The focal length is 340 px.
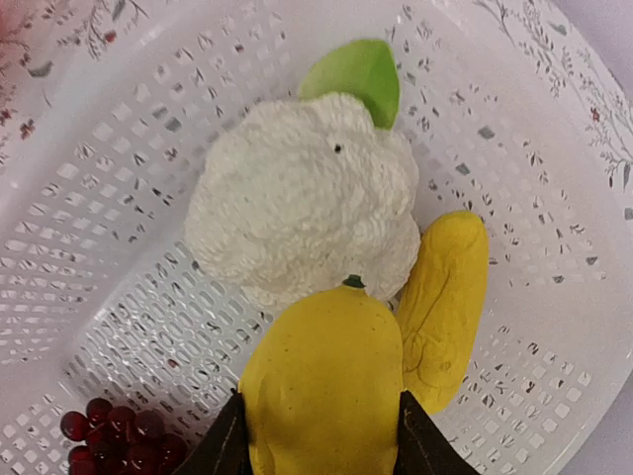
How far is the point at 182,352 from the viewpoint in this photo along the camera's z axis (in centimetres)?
19.5

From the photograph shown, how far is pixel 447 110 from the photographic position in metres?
0.212

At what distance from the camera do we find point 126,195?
190mm

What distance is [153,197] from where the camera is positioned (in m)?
0.192

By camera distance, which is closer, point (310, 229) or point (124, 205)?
point (310, 229)

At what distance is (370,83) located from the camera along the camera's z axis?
0.138 meters

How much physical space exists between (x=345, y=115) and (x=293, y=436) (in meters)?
0.123

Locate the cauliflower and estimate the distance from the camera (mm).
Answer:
(308,198), 120 mm

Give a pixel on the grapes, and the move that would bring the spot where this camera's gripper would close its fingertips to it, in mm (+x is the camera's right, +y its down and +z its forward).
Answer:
[119, 435], offset (-120, 68, 60)

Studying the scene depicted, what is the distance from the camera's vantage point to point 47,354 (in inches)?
7.16

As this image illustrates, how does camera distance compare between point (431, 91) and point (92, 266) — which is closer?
point (92, 266)

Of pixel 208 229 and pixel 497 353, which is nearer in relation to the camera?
pixel 208 229

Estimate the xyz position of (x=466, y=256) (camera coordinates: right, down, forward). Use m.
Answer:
(0.075, 0.011, 0.158)

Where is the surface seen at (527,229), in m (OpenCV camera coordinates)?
(0.157, -0.005, 0.220)

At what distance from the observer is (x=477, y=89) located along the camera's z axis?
0.215 m

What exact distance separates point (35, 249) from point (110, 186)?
3.13 inches

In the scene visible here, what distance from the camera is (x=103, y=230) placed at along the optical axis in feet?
0.617

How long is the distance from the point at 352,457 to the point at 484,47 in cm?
27.7

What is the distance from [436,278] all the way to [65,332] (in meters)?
0.243
